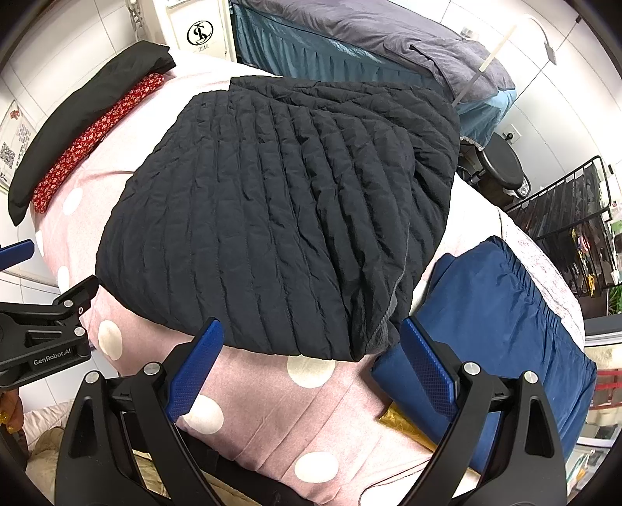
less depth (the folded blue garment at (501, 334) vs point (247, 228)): point (247, 228)
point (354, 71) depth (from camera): 75.5 centimetres
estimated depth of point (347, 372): 32.8 centimetres
